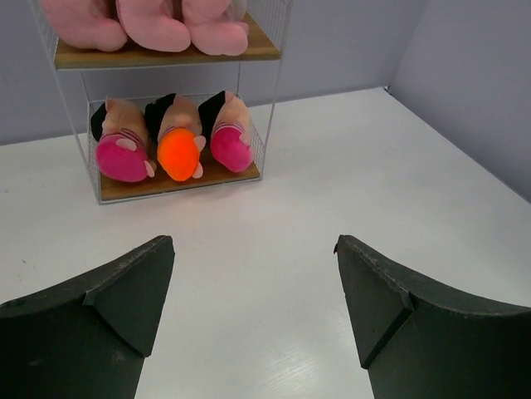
As seen in the picture, which way should the gripper move horizontally to make room between itself and the pink toy @ column 81, row 22?
Options: right | left
right
Hey, is the wooden board @ column 131, row 56 at most 800 mm away from the gripper's fingertips if you measure in a straight line?
Options: Yes | No
Yes
